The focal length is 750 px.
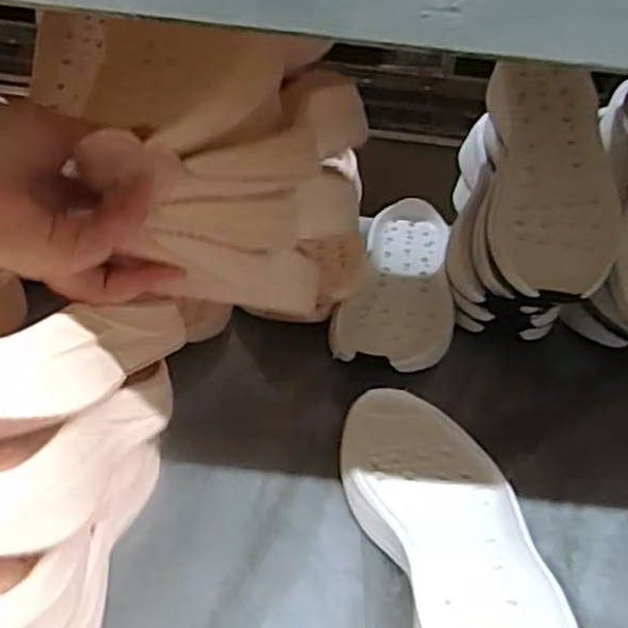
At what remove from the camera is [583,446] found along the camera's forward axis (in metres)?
0.59

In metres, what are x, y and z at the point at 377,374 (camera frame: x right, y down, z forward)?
(0.053, 0.051, 0.627)

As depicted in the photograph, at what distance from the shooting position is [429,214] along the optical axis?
0.83 m

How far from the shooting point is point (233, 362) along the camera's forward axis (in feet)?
2.34

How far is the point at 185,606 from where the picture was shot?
440 mm

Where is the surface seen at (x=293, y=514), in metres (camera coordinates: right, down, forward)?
(-0.014, 0.139, 0.514)

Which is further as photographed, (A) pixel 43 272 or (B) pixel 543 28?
(A) pixel 43 272

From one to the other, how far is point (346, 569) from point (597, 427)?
25.6 cm

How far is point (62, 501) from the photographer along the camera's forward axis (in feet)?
1.06

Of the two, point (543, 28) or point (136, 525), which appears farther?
point (136, 525)

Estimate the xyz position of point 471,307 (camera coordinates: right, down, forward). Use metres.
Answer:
(0.138, -0.006, 0.672)

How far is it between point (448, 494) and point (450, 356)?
181 mm

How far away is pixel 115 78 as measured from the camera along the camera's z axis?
0.49 metres

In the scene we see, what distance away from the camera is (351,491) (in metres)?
0.51

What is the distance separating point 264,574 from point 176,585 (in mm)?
56

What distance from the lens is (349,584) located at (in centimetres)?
46.9

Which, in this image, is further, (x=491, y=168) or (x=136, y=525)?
(x=491, y=168)

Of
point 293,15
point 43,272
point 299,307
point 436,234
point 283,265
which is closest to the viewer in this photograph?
point 293,15

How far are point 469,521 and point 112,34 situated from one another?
15.13 inches

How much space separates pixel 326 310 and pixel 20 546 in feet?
1.32

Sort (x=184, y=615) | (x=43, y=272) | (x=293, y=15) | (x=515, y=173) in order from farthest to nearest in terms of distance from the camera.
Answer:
(x=515, y=173)
(x=184, y=615)
(x=43, y=272)
(x=293, y=15)

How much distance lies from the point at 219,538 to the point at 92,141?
0.28m

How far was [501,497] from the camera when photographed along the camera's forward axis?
0.51 meters
